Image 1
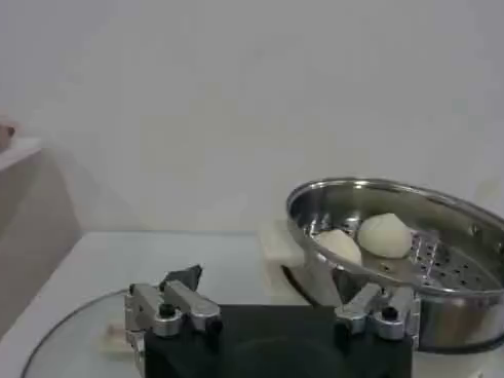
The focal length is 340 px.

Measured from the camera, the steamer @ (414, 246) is 20 inches away.
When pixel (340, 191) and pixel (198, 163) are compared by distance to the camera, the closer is pixel (340, 191).
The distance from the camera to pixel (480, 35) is 25 inches.
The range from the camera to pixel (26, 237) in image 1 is 31 inches.
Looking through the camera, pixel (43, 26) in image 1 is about 24 inches away.
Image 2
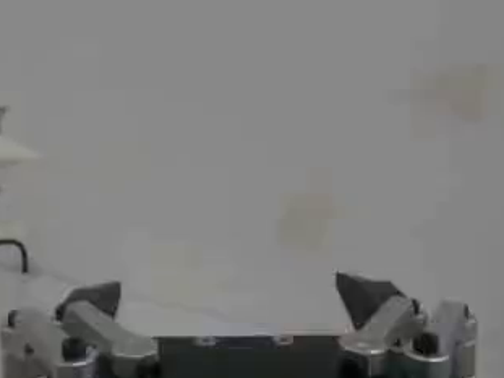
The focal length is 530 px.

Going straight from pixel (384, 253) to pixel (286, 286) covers 5 inches.
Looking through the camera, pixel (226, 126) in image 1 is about 27 inches away.
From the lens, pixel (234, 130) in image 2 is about 26 inches away.
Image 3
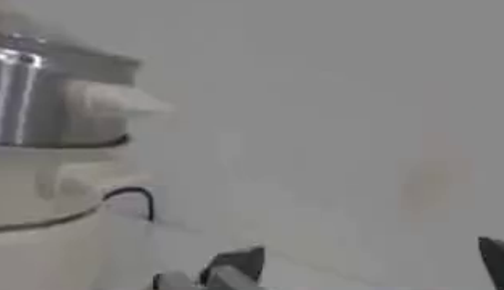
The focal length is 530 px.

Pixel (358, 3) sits 26 inches from the camera.
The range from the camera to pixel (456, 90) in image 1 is 26 inches.
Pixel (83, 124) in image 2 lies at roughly 27 inches from the camera.
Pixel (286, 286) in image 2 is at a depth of 26 inches.
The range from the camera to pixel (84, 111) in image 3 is 16 inches.
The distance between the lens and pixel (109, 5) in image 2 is 26 inches.
